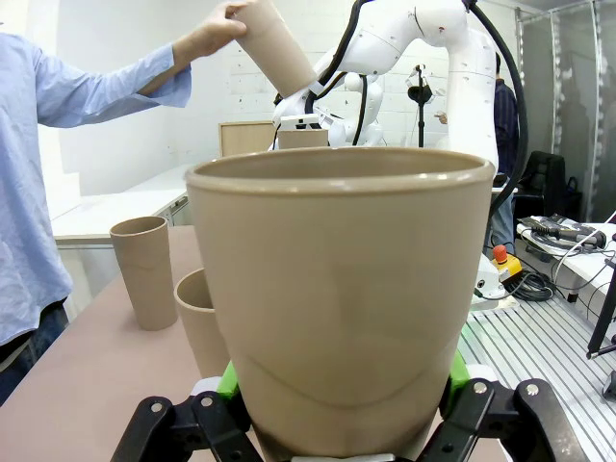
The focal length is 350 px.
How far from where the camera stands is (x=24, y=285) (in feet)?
1.521

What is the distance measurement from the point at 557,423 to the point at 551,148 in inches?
149.02

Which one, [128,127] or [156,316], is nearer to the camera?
[156,316]

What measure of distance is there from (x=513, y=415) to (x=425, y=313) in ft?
0.173

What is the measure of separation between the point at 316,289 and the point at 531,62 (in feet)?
13.534

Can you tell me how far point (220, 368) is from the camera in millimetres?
278

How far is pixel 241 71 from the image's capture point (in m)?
3.143

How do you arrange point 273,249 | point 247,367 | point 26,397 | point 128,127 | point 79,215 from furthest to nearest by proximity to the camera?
1. point 128,127
2. point 79,215
3. point 26,397
4. point 247,367
5. point 273,249

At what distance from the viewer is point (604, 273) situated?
674 mm

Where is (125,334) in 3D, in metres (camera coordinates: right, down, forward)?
(-0.281, 0.150, 0.473)

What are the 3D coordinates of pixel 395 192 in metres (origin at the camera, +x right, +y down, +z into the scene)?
(0.015, -0.008, 0.060)

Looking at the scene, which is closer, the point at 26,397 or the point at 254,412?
the point at 254,412

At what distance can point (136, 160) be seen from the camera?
2.473m

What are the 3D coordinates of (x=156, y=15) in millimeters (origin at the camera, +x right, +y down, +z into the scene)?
(-1368, -1993, 2488)

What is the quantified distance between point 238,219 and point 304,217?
14 mm

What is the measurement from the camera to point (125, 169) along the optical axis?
2.309m

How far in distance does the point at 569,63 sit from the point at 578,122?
58.6 cm

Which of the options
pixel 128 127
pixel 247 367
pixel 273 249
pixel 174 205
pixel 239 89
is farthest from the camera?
pixel 239 89

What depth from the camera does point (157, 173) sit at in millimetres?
2895

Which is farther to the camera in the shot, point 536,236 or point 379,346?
point 536,236

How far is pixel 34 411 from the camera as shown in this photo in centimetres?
29.6

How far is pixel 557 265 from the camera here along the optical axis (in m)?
0.824

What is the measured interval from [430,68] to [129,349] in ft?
11.744
